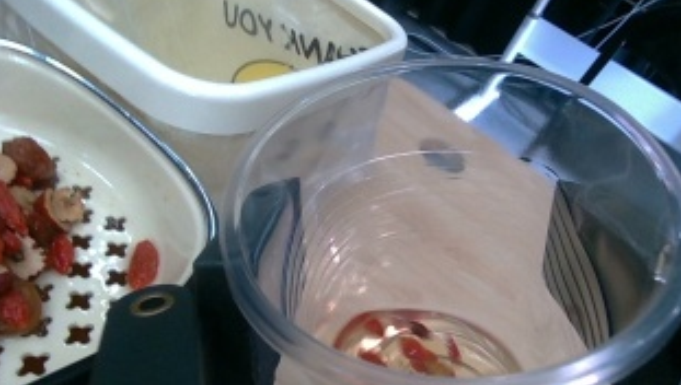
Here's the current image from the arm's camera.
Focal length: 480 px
Question: In this picture, how far from the camera is pixel column 12, row 106? Give it in centimeters.
Answer: Roughly 18.2 centimeters.

Question: How much distance lies between pixel column 53, row 162 and pixel column 3, row 141, point to point? Give it in centimeters.
Answer: Looks like 2.7 centimeters.

Question: Pixel column 3, row 141 — depth? Give it in centimeters.
Answer: Maybe 17.9 centimeters.

Question: Please identify which of pixel column 53, row 162 and pixel column 449, row 14 is nearest the camera.
Answer: Pixel column 53, row 162 is nearer.

Question: What's the depth to pixel column 1, row 355? Give it in centimeters.
Answer: That's 13.3 centimeters.

